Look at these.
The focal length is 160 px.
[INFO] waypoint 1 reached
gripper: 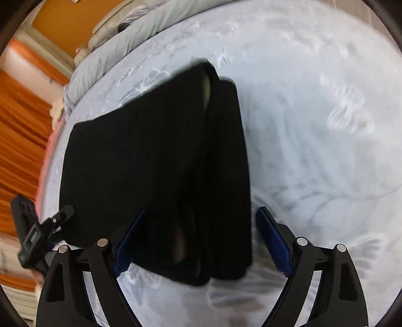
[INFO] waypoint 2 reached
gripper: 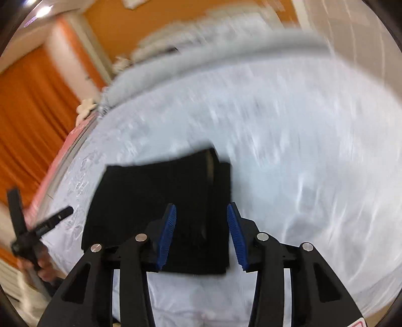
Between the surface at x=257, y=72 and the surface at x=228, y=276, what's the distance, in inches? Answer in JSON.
{"answer_in": 25.6}
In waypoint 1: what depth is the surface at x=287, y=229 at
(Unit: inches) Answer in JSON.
{"answer_in": 3.1}
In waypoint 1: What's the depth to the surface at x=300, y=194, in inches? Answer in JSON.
{"answer_in": 3.9}
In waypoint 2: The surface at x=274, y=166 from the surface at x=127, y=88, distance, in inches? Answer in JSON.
{"answer_in": 45.8}
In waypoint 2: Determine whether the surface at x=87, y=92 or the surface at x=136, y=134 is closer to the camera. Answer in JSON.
{"answer": "surface at x=136, y=134"}
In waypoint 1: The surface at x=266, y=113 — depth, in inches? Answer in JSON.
{"answer_in": 5.3}
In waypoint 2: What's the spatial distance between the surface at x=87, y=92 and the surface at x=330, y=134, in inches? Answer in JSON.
{"answer_in": 104.9}
